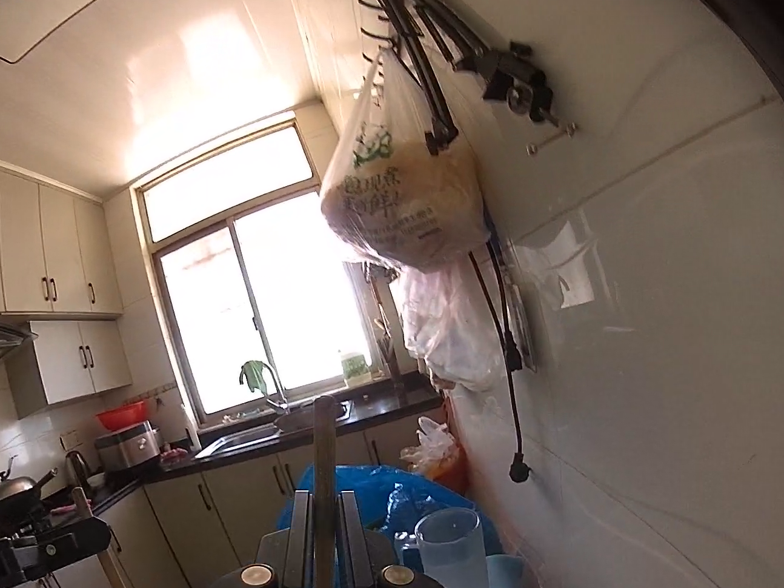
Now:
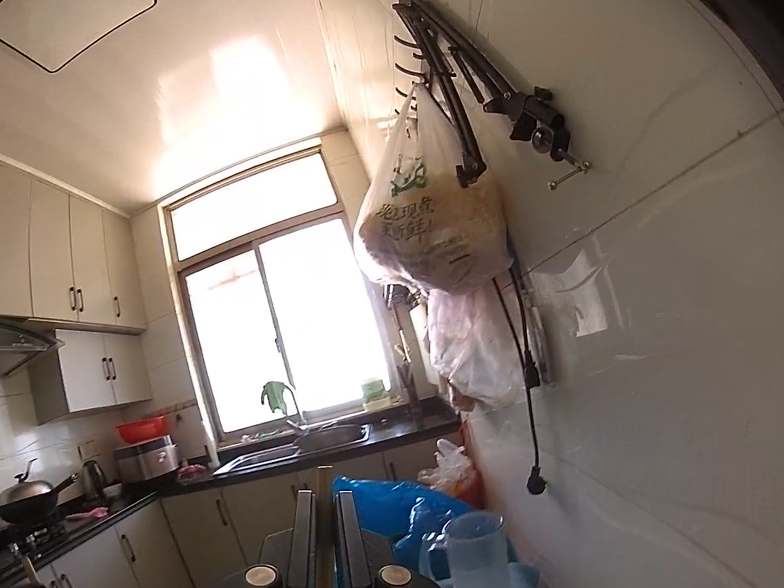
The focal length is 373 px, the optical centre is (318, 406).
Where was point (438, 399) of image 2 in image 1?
[419, 374]
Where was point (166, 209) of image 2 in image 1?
[138, 191]
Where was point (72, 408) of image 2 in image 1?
[50, 400]
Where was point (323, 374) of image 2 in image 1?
[303, 350]
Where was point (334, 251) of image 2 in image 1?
[311, 226]
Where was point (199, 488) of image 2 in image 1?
[182, 473]
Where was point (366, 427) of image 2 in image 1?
[347, 404]
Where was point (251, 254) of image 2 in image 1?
[225, 232]
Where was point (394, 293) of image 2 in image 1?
[371, 267]
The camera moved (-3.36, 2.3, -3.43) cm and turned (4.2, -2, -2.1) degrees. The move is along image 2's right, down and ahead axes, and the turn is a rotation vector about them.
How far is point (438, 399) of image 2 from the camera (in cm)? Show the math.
Match in image 1: (419, 374)
Lens distortion: small
Corrected for the turn = (419, 374) rotated by (-4.2, 2, 2.1) degrees = (433, 405)
Disparity in y = 405 − 399 = 6 px, too small to triangulate
Depth ≈ 180.0 cm
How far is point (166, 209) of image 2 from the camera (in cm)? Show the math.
Match in image 1: (138, 191)
Lens distortion: too large to triangulate
Depth ≈ 216.3 cm
